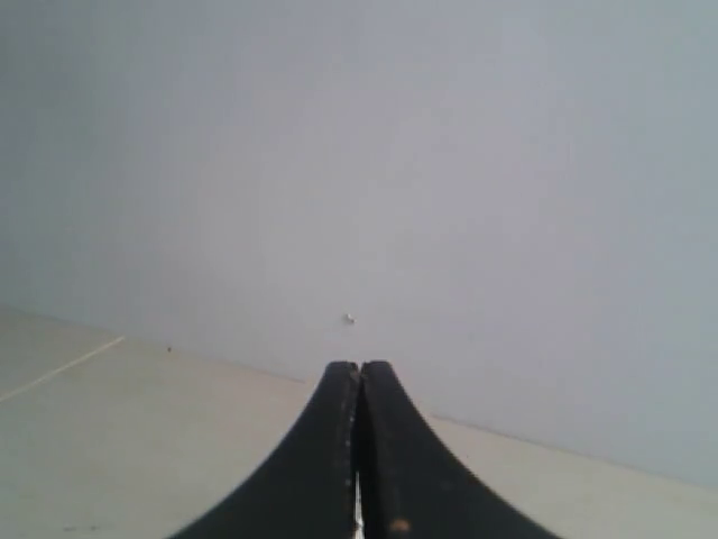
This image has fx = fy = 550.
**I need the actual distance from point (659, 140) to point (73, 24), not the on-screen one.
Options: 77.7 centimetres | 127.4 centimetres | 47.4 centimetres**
77.7 centimetres

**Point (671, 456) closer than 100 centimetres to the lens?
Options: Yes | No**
Yes

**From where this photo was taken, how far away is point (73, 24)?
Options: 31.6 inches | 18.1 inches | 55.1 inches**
31.6 inches

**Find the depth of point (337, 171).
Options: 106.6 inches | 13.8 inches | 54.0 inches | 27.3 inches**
27.3 inches

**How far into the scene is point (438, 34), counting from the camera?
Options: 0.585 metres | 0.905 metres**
0.585 metres

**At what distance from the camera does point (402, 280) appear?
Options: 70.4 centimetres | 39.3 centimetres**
70.4 centimetres

